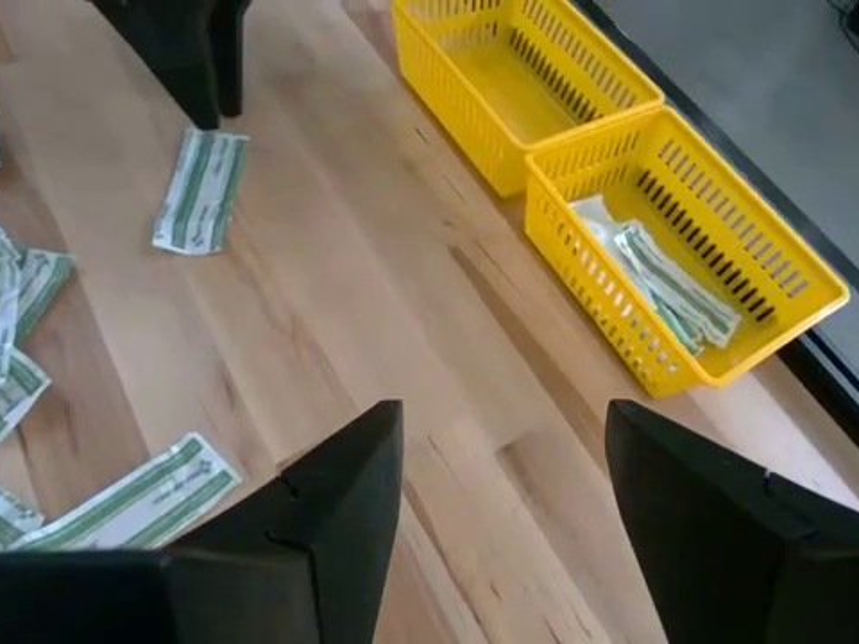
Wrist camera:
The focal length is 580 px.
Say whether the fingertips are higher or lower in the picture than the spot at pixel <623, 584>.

Higher

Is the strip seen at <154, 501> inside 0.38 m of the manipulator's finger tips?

Yes

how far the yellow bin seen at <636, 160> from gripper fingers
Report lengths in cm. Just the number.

30.1

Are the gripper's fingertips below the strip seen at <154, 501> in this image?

No

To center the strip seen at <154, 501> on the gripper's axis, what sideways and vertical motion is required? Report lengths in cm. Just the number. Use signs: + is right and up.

(-13.8, -9.8)

